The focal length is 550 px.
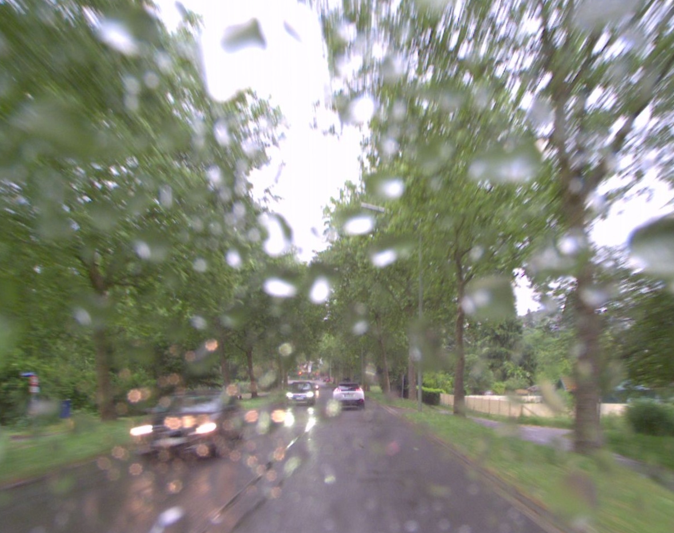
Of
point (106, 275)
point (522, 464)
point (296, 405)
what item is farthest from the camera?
point (296, 405)

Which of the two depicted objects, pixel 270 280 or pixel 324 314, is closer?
pixel 270 280

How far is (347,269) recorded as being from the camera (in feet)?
135

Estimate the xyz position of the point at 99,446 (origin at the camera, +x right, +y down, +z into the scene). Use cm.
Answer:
(-542, 405, 1230)

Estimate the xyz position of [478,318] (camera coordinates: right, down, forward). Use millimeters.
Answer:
(9651, 3506, 37476)

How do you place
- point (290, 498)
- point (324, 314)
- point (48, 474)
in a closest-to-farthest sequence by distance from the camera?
point (290, 498) → point (48, 474) → point (324, 314)

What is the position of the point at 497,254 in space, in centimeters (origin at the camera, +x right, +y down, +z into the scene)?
(586, -37, 2050)

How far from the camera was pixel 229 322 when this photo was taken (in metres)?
48.8

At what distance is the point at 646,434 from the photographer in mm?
25200

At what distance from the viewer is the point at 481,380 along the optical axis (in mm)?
69166

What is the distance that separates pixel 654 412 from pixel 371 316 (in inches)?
1329

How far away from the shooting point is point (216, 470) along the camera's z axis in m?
9.51

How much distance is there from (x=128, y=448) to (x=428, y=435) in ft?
25.7

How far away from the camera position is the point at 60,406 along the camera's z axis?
1298 inches

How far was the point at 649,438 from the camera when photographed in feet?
73.4

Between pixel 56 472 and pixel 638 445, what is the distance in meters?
20.3

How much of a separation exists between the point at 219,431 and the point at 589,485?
767 cm

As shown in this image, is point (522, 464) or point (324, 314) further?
point (324, 314)

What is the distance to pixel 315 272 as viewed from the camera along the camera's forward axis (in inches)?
1559

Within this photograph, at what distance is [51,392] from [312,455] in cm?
2763

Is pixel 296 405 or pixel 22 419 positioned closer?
pixel 22 419

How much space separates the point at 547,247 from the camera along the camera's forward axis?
15.3 meters

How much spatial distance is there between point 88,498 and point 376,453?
19.8ft
